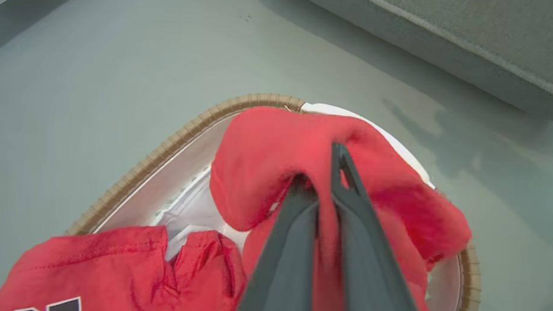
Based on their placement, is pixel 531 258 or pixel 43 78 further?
pixel 43 78

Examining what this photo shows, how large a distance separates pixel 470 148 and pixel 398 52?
0.600ft

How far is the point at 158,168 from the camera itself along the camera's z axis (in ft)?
0.749

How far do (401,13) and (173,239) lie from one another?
323mm

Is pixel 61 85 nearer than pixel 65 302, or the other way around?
pixel 65 302

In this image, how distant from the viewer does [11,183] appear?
0.377 metres

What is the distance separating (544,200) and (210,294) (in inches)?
16.44

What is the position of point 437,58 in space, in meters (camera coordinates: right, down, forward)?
(0.201, -0.122, 0.332)

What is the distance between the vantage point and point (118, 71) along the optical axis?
0.431 meters

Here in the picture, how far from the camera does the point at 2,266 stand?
1.122ft

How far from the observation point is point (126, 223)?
0.748ft

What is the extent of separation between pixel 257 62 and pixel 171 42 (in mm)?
135

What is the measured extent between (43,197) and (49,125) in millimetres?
96

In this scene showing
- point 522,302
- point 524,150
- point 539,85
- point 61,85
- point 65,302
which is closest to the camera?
point 65,302

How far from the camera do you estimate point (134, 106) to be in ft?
1.344

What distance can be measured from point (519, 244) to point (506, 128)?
165 millimetres

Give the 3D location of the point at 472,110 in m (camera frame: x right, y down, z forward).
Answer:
(0.289, -0.066, 0.388)

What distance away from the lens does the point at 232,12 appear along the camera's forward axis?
46.8cm

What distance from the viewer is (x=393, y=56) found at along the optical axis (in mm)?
425

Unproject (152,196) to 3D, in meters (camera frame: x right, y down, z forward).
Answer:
(-0.093, 0.030, 0.238)

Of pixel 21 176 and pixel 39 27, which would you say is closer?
pixel 21 176

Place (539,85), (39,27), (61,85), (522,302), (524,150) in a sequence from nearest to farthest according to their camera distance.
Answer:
(539,85), (522,302), (524,150), (61,85), (39,27)

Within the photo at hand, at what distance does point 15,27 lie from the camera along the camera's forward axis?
1.534 ft
